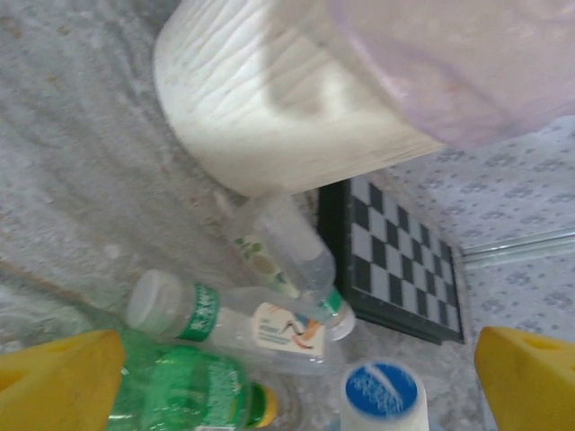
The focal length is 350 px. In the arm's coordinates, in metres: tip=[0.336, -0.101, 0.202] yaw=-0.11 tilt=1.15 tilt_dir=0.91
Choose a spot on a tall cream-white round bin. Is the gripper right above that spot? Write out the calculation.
Tall cream-white round bin: at (270, 99)
Going straight down, the gripper lands at: (57, 365)
Gap right in the picture ≈ 0.054 m
Gap up in the picture ≈ 0.170 m
Picture right, in the arm's axes = (cos(yaw), sin(yaw)) = (cos(-0.11), sin(-0.11)) = (0.994, -0.110)
Picture up, in the arm's axes = (-sin(yaw), cos(yaw)) = (0.110, 0.994)
Move = gap right × picture right + gap up × picture up = 0.054 × (0.994, -0.110) + 0.170 × (0.110, 0.994) = (0.072, 0.163) m
New position = tip + move = (0.336, -0.101) + (0.072, 0.163) = (0.408, 0.062) m
Distance to move = √(0.072² + 0.163²) = 0.178 m
Lined up (within 0.02 m)? 0.178 ≥ 0.02, so no
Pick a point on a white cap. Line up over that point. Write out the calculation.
White cap: at (158, 292)
Going straight down, the gripper lands at: (57, 365)
Gap right in the picture ≈ 0.032 m
Gap up in the picture ≈ 0.043 m
Picture right, in the arm's axes = (cos(yaw), sin(yaw)) = (cos(-0.11), sin(-0.11)) = (0.994, -0.110)
Picture up, in the arm's axes = (-sin(yaw), cos(yaw)) = (0.110, 0.994)
Move = gap right × picture right + gap up × picture up = 0.032 × (0.994, -0.110) + 0.043 × (0.110, 0.994) = (0.037, 0.039) m
New position = tip + move = (0.336, -0.101) + (0.037, 0.039) = (0.373, -0.062) m
Distance to move = √(0.037² + 0.039²) = 0.054 m
Lined up to begin with (within 0.02 m)? 0.054 ≥ 0.02, so no
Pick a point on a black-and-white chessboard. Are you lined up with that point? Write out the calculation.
Black-and-white chessboard: at (396, 277)
Going straight down, the gripper lands at: (57, 365)
Gap right in the picture ≈ 0.363 m
Gap up in the picture ≈ 0.121 m
Picture right, in the arm's axes = (cos(yaw), sin(yaw)) = (cos(-0.11), sin(-0.11)) = (0.994, -0.110)
Picture up, in the arm's axes = (-sin(yaw), cos(yaw)) = (0.110, 0.994)
Move = gap right × picture right + gap up × picture up = 0.363 × (0.994, -0.110) + 0.121 × (0.110, 0.994) = (0.374, 0.080) m
New position = tip + move = (0.336, -0.101) + (0.374, 0.080) = (0.710, -0.021) m
Distance to move = √(0.374² + 0.080²) = 0.382 m
Lined up (within 0.02 m)? 0.382 ≥ 0.02, so no
